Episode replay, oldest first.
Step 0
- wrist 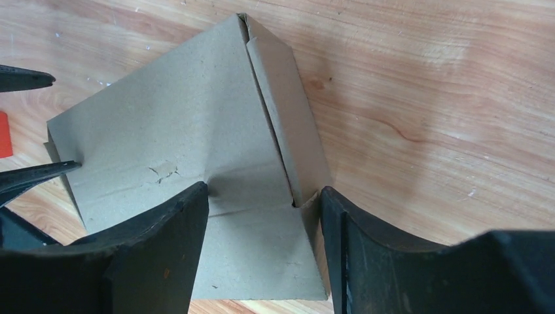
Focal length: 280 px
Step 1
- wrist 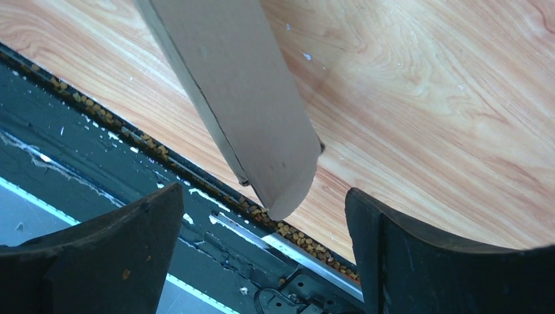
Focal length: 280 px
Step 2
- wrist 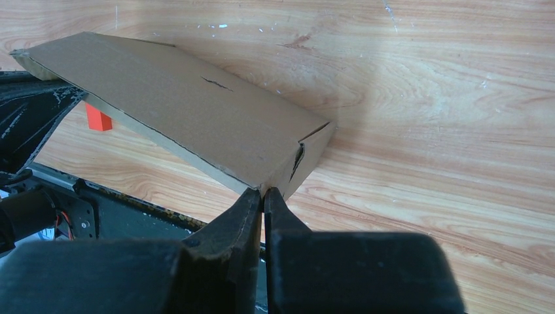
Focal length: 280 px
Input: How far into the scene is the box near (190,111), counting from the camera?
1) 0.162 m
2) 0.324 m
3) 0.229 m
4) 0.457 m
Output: 1) 0.162 m
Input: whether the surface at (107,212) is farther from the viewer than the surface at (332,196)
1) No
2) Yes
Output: 2) Yes
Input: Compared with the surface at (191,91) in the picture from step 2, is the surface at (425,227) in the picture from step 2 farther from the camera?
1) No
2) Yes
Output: 2) Yes
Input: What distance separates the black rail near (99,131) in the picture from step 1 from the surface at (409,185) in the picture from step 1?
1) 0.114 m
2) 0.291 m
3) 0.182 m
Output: 2) 0.291 m
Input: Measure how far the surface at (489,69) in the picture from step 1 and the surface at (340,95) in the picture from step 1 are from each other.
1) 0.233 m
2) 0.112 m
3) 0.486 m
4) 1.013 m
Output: 2) 0.112 m
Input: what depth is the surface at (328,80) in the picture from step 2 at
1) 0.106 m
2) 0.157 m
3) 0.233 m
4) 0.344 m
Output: 3) 0.233 m
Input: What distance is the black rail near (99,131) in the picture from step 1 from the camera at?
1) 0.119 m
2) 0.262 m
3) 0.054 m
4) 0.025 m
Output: 2) 0.262 m
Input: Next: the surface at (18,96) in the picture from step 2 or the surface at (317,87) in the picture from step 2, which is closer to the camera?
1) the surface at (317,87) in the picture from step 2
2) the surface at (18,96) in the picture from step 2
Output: 2) the surface at (18,96) in the picture from step 2
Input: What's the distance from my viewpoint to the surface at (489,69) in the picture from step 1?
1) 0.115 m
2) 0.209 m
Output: 2) 0.209 m
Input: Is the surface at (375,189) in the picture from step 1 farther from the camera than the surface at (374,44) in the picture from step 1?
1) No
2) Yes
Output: 2) Yes
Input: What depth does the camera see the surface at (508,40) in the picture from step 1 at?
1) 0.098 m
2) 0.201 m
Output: 2) 0.201 m
